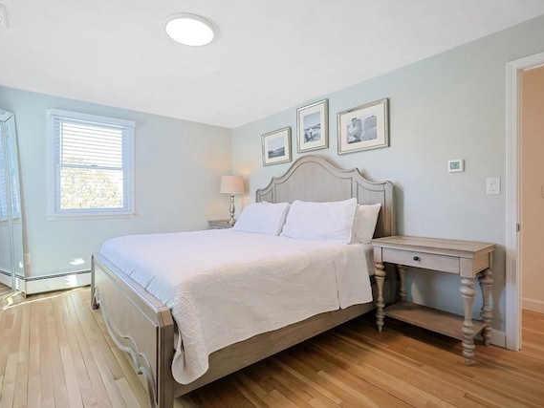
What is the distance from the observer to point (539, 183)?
2758mm

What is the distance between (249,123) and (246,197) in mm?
1161

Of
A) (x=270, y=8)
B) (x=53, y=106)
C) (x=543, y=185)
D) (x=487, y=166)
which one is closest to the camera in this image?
(x=270, y=8)

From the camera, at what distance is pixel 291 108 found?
3743 mm

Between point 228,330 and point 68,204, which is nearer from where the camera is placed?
point 228,330

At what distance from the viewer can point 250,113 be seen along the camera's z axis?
4.01m

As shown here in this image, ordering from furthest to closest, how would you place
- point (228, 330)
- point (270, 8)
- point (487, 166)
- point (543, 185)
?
point (543, 185) → point (487, 166) → point (270, 8) → point (228, 330)

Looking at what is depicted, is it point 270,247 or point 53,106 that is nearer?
point 270,247

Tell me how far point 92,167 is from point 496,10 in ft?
13.7

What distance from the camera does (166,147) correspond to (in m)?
4.11

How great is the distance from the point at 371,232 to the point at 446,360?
104 cm

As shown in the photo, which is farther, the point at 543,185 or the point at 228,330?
the point at 543,185

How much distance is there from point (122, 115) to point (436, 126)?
12.0ft

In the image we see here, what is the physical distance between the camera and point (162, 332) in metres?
1.26

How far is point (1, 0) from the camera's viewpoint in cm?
172

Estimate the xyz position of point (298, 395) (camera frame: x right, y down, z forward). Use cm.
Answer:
(14, 104, 155)

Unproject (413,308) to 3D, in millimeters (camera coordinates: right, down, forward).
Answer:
(1187, 876, 2414)

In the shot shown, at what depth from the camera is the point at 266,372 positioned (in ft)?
5.79

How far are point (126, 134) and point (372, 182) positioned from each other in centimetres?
318

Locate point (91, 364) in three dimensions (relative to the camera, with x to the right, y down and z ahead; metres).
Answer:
(-1.17, 1.04, 1.81)

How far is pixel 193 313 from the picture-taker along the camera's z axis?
1.32 meters

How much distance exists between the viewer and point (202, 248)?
212cm

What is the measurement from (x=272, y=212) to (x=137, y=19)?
6.77ft
